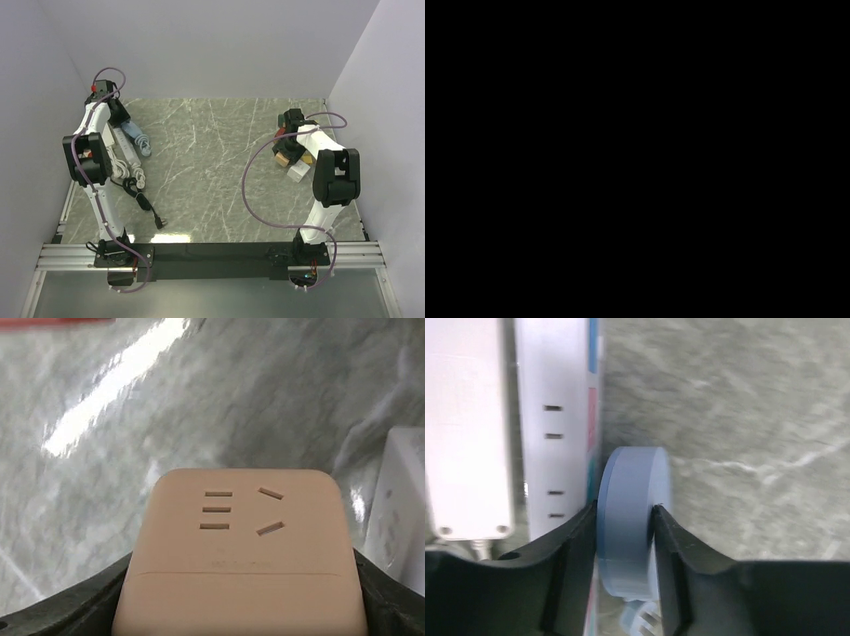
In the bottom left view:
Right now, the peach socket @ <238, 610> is 58 mm from the gripper tips.
